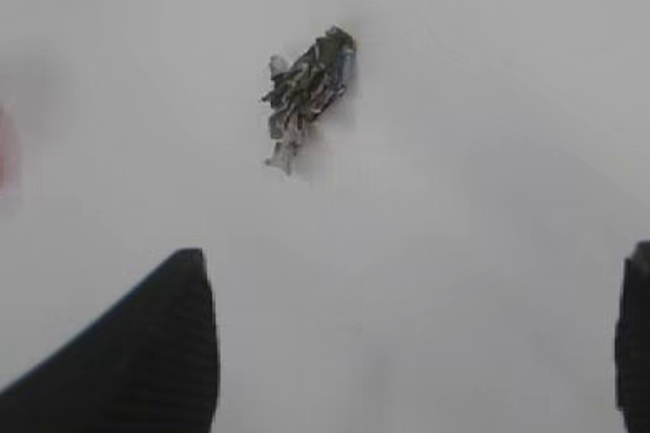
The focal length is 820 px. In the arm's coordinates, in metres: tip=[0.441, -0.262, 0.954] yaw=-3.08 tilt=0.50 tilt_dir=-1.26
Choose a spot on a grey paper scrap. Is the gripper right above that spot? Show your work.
Grey paper scrap: pixel (308, 86)
Going straight down, the gripper lands at: (467, 194)
Offset right in the picture ~ -0.056 m
Offset up in the picture ~ 0.040 m
Picture right, in the arm's axes = (cos(yaw), sin(yaw)) = (cos(-3.08), sin(-3.08)) = (-0.998, -0.062)
Picture up, in the arm's axes = (-sin(yaw), cos(yaw)) = (0.062, -0.998)
Move = offset right * picture right + offset up * picture up = -0.056 * (-0.998, -0.062) + 0.040 * (0.062, -0.998) = (0.058, -0.036) m
Target = tip + move = (0.441, -0.262) + (0.058, -0.036) = (0.499, -0.298) m
Length of the move = sqrt(0.058**2 + (-0.036)**2) = 0.068 m
Lined up (within 0.02 m)? 0.068 >= 0.02, so no
